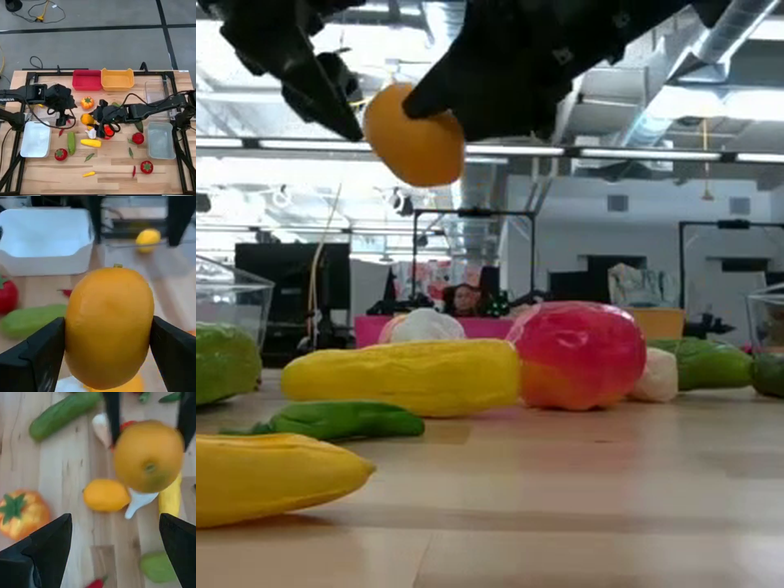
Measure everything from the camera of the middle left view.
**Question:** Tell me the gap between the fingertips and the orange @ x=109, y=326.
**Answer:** 2.0 cm

